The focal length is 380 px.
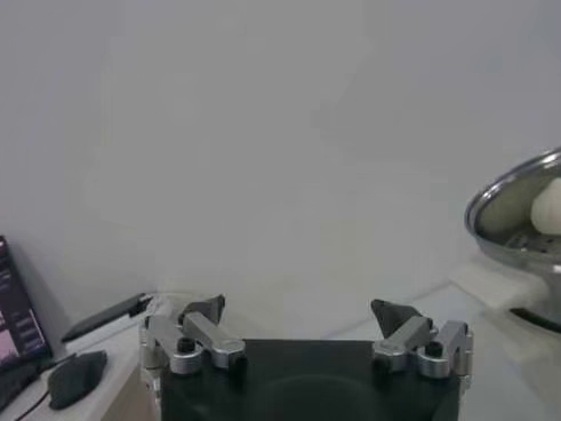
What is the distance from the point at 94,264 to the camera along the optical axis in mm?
726

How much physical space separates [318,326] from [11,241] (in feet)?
2.015

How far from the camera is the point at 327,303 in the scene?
0.720m

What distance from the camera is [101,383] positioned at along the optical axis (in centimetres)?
50.2

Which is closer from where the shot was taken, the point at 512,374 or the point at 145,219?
the point at 512,374

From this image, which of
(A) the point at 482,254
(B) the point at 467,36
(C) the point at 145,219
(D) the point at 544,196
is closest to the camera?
(A) the point at 482,254

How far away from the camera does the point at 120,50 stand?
25.29 inches

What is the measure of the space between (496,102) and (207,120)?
49.3cm

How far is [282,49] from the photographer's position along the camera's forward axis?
62.8 cm

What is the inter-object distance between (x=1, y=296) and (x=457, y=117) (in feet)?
2.930

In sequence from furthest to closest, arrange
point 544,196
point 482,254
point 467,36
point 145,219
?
point 145,219, point 467,36, point 544,196, point 482,254

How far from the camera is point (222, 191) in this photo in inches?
26.97

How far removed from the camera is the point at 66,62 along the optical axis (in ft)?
2.134

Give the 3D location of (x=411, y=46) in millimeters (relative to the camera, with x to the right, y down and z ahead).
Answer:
(216, -269, 614)

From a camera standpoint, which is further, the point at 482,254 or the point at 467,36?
the point at 467,36

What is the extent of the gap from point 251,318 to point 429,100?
1.682 feet

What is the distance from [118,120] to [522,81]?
69.2cm

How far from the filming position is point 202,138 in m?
0.667

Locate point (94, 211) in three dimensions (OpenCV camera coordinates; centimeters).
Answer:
(-34.8, 0.1, 70.4)

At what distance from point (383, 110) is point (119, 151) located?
1.549ft

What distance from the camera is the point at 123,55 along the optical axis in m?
0.644

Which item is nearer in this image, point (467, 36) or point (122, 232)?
point (467, 36)

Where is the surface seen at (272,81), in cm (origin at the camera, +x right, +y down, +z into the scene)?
(-1.4, -21.8, 64.0)
